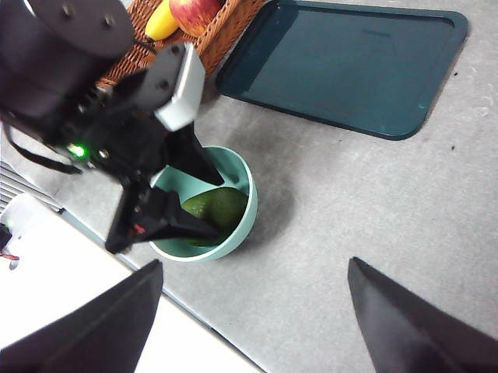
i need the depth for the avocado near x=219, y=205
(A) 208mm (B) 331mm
B
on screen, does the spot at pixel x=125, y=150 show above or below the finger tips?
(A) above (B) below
A
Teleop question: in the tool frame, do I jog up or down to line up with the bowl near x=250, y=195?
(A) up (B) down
B
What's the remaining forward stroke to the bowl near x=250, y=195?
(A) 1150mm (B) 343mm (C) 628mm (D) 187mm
D
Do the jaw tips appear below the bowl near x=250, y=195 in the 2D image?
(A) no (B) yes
B
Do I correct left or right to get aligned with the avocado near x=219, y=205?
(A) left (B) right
A
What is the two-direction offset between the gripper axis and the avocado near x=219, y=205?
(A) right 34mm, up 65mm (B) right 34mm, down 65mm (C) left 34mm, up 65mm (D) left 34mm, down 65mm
D
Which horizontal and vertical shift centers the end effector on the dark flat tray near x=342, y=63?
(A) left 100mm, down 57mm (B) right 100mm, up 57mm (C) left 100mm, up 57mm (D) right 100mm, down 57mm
B
